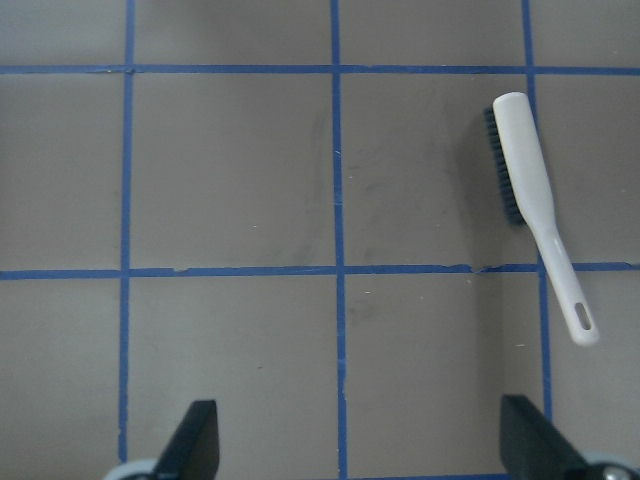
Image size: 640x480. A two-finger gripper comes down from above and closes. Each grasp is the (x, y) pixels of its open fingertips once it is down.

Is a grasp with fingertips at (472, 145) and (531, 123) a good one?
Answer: No

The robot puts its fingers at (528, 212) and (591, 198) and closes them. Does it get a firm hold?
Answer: No

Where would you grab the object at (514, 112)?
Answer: [[498, 223], [561, 210]]

